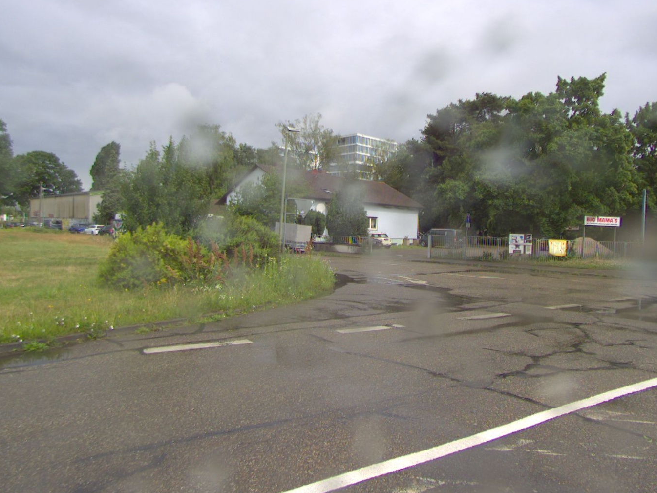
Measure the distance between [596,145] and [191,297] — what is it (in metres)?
23.1

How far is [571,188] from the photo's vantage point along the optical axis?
26808 millimetres

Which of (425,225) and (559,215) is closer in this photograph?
(559,215)

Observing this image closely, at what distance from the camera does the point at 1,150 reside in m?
25.7

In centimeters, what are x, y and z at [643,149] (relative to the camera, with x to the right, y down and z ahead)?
(1963, -583, 3093)

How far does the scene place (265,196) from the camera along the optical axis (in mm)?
40561

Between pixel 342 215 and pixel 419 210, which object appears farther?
pixel 419 210

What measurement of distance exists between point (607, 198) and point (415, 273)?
16568 millimetres

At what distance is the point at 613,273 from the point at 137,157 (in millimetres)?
20082

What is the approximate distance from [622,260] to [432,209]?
3504 centimetres

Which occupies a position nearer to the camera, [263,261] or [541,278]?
[263,261]

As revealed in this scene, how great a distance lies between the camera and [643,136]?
2981 cm

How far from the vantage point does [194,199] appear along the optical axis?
14.4 m

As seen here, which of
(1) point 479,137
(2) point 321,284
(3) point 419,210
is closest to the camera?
(2) point 321,284

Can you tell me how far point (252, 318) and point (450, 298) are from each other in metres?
20.2

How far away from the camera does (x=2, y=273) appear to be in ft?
35.6

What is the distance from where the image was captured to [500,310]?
34.5 ft

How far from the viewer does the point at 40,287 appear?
881cm

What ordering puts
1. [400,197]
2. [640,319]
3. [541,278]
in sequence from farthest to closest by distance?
[400,197] → [541,278] → [640,319]

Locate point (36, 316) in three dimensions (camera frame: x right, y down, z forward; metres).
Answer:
(-4.18, 0.97, 6.71)

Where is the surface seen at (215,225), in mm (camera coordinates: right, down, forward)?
(-3188, -567, 13374)

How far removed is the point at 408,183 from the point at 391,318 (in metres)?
64.4

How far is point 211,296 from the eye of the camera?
9.22 metres
